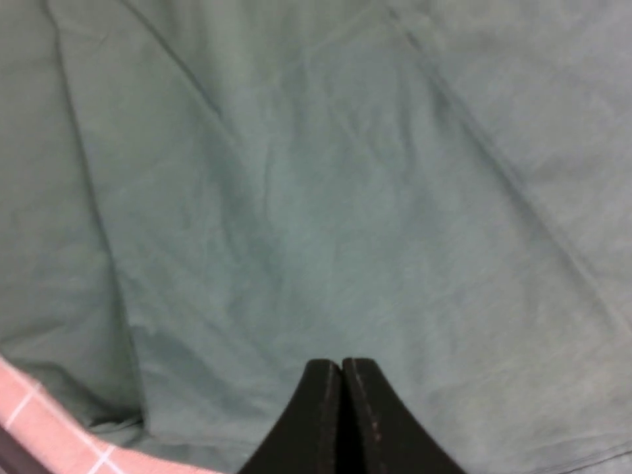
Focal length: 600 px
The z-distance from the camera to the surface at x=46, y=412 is 30 cm.
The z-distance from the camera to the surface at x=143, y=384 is 27 cm.
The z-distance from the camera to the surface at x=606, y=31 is 30 cm.
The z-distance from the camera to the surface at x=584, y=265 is 28 cm.
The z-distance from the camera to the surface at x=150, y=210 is 31 cm.
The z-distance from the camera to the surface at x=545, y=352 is 28 cm.
